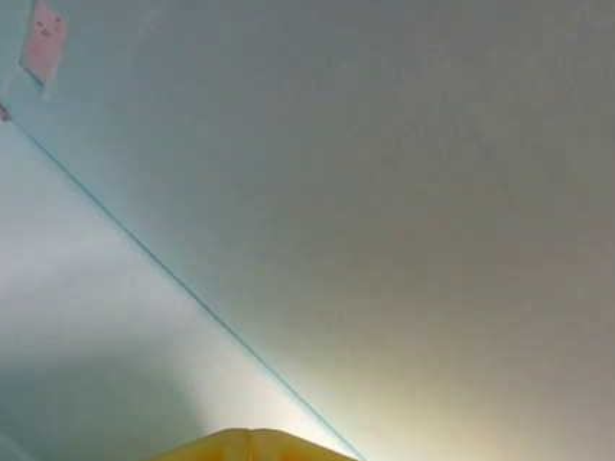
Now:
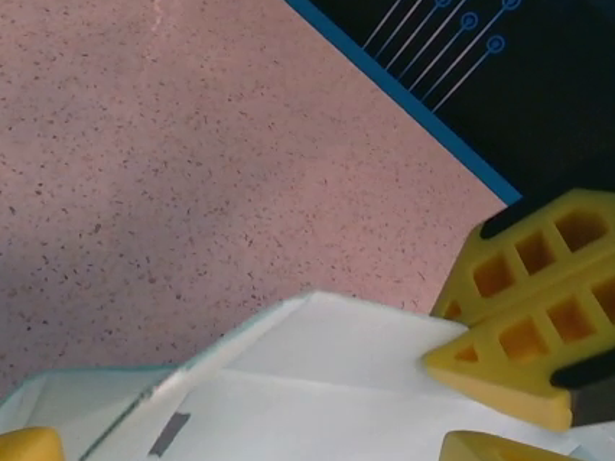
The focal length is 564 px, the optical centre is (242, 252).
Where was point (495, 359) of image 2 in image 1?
moved
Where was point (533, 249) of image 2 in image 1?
moved
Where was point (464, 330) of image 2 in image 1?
moved
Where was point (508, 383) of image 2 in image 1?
moved
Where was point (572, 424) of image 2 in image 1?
moved
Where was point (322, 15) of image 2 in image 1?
out of view
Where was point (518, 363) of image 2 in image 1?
moved
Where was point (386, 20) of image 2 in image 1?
out of view
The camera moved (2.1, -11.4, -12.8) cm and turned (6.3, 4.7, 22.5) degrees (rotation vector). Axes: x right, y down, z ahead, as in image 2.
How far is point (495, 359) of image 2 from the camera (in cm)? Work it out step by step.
In image 1: it moved, so can't triangulate
Estimated depth ≈ 14.0 cm
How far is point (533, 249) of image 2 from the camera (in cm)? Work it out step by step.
In image 1: it moved, so can't triangulate
Estimated depth ≈ 14.6 cm
